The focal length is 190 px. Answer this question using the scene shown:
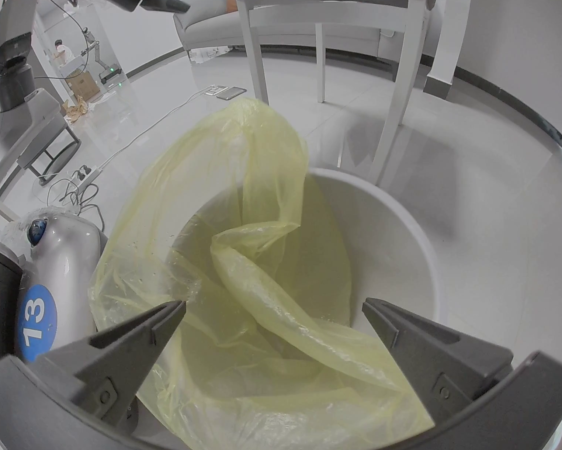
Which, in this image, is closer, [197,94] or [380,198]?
[380,198]

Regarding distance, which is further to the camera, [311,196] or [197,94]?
[197,94]

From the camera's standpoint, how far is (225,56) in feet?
4.79

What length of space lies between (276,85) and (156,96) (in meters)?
0.95

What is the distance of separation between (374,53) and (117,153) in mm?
1451

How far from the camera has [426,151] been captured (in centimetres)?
51.2

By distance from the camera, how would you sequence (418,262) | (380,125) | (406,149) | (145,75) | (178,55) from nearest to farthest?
(418,262), (406,149), (380,125), (145,75), (178,55)

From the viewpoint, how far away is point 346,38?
0.75 m

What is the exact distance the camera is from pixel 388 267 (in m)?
0.18

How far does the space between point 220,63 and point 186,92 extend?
0.62m

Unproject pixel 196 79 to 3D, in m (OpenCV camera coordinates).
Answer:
(-0.630, -1.082, 1.118)

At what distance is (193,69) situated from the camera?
4.413ft

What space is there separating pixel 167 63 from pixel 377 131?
3.12 m

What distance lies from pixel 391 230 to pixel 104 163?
1156 millimetres

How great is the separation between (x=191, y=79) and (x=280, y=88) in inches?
34.30

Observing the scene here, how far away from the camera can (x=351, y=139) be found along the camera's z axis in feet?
1.86

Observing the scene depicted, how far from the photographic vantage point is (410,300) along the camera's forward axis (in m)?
0.14

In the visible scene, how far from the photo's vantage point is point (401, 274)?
16.0 centimetres

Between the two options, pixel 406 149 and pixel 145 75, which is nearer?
pixel 406 149

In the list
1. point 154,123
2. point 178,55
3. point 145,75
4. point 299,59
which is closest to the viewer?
point 154,123

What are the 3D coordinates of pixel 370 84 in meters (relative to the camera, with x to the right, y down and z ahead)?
(0.481, -0.719, 0.792)

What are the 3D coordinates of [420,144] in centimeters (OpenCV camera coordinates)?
(47.9, -26.1, 52.9)

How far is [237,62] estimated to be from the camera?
1237mm
